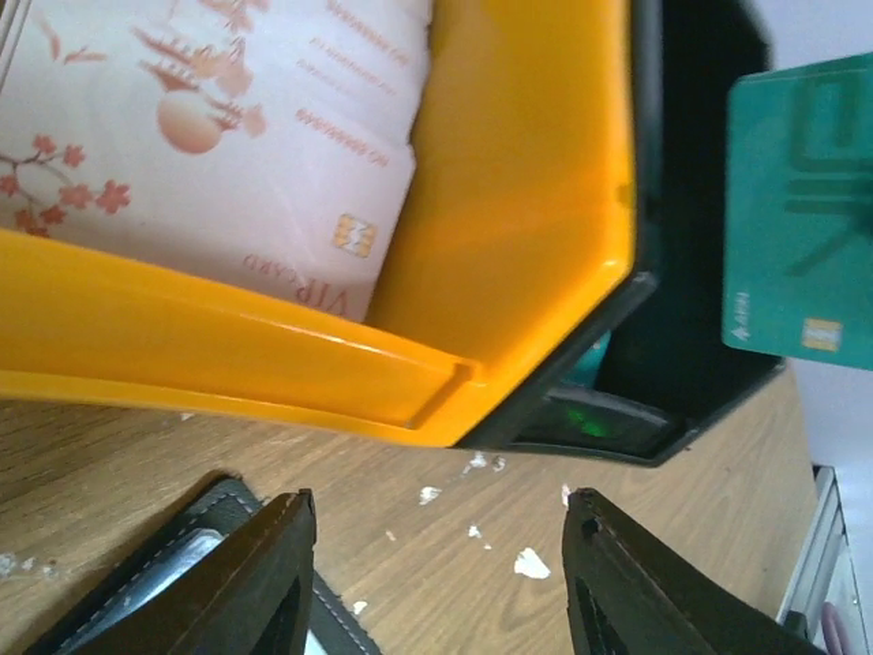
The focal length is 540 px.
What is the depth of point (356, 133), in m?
0.138
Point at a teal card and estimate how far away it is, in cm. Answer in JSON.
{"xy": [798, 239], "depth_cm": 14.6}
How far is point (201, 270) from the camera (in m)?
0.117
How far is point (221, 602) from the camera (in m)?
0.062
